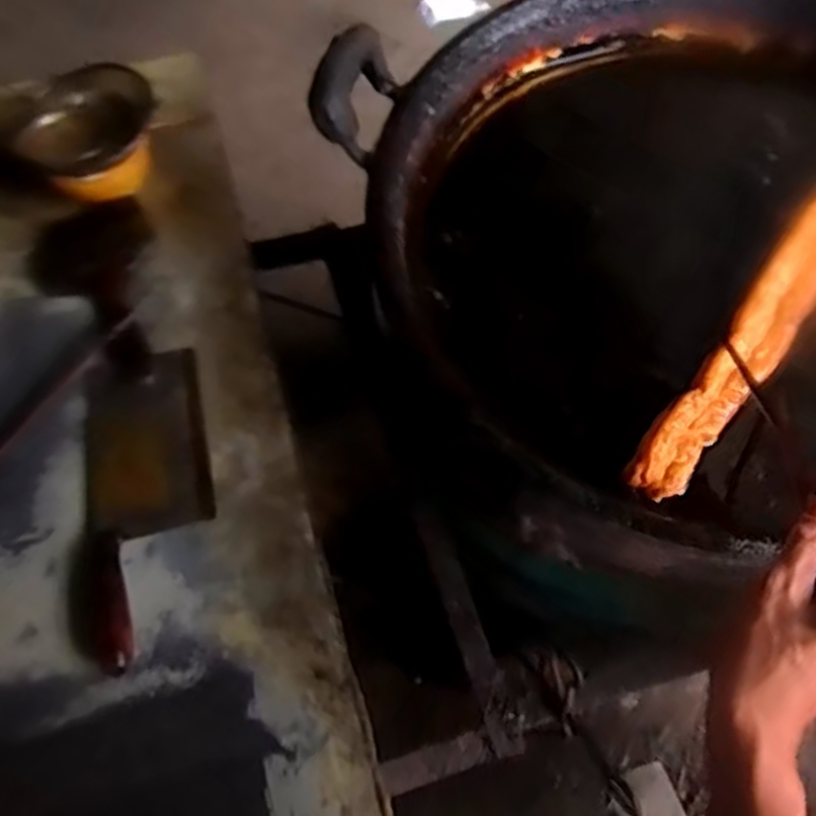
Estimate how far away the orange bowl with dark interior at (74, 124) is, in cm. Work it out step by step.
Endpoints: (11, 143), (149, 143)
Actual span: about 14.8 cm
Apparent span = 149 - 11 = 138 px
Focal length: about 800 px
Depth = focal length * actual span / apparent span = 800 * 14.8 / 138 = 85.8 cm
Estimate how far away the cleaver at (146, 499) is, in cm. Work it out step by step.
Endpoints: (116, 378), (122, 672)
Actual span: about 26.1 cm
Apparent span = sqrt((122 - 116)^2 + (672 - 378)^2) = 294 px
Depth = focal length * actual span / apparent span = 800 * 26.1 / 294 = 71.0 cm
